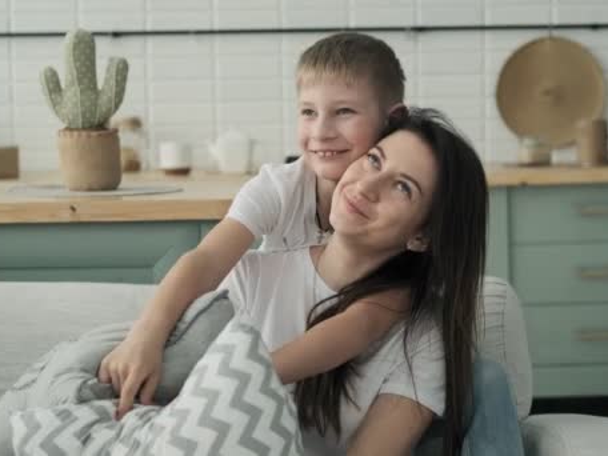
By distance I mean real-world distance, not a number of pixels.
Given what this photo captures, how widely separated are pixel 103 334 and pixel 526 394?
27.2 inches

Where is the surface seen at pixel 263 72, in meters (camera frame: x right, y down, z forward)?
(-0.14, -0.54, 4.13)

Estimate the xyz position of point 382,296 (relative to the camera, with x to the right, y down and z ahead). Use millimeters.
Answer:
(120, 106, 1840)

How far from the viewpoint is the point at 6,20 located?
4086 millimetres

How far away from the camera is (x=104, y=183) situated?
3.26 m

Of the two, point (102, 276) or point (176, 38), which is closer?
point (102, 276)

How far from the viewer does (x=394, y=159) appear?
180cm

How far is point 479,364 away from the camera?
178 centimetres

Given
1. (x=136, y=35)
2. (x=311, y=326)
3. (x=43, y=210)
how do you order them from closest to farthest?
(x=311, y=326) < (x=43, y=210) < (x=136, y=35)

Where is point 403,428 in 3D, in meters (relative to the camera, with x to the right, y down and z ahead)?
(0.15, 0.30, 1.76)

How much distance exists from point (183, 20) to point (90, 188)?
1065 millimetres

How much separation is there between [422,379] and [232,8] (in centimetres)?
256

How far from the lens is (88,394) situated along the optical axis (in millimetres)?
1642

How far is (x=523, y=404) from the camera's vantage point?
1.93 m

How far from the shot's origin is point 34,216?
3084 millimetres

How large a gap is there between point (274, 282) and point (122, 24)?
7.62 ft

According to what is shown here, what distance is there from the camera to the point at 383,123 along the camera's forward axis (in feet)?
6.80

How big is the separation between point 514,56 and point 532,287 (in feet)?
3.16

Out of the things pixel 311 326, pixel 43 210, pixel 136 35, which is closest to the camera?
pixel 311 326

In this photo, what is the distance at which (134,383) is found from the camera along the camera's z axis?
1.64 meters

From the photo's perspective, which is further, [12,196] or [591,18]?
[591,18]

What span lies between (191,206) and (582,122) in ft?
5.18

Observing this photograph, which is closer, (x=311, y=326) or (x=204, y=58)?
(x=311, y=326)
